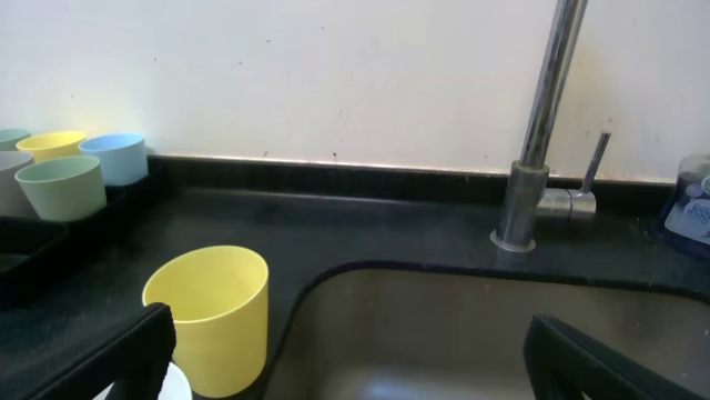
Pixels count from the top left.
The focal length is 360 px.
1. Which way, leftward or rightward in the camera's view, must the green cup at <60, 182> be slid to knock into the yellow cup at <211, 283>?
rightward
2. If y grows downward from the top of the photo, does the yellow cup at <211, 283> have a smaller y than the green cup at <60, 182>?
no
3. If a waterline drawn on the image rose steadily from its bottom edge, which of the faucet or the yellow cup at <211, 283> would it reach last?
the faucet
4. If someone who confuses left with right were asked to point at the object on the left here, which would they point at, the yellow cup at <211, 283> or the faucet?
the faucet
5. Which of the two gets the larger horizontal pixel coordinate, the faucet or the green cup at <60, 182>?
the faucet
